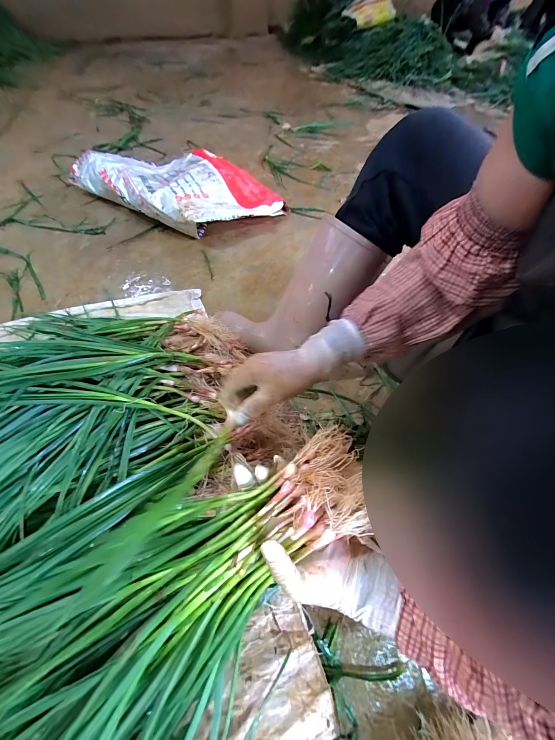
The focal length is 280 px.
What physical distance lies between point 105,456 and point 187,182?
2.886 feet

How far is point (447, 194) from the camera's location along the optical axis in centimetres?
42.4

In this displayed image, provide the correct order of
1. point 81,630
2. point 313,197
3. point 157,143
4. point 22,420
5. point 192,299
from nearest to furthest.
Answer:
point 81,630, point 22,420, point 192,299, point 313,197, point 157,143

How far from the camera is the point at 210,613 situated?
0.846 feet

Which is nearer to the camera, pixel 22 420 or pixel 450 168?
pixel 22 420

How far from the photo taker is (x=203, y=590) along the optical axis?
0.256 m

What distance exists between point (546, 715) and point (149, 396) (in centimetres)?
49.2

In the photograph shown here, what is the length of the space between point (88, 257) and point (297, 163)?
106.6 cm

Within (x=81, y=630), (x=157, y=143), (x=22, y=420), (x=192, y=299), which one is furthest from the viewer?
(x=157, y=143)

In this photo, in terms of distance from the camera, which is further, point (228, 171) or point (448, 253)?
point (228, 171)

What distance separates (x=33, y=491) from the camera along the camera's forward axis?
0.341m

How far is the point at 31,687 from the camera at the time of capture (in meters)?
0.253

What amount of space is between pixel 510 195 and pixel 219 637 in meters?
0.457

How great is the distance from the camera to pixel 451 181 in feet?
1.361

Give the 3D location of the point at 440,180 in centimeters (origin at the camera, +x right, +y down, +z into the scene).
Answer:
(23.7, -27.6, 41.5)

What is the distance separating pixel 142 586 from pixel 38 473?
0.662 feet

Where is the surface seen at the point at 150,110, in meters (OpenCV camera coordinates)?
(-0.694, -1.417, 1.555)

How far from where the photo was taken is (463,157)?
1.329 ft

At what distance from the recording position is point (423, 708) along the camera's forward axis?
1.209ft

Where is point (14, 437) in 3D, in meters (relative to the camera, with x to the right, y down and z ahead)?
(-0.336, 0.087, 0.363)

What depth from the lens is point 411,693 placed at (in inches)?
15.01

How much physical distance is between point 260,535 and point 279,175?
141.5cm

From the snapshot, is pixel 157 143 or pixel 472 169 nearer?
pixel 472 169
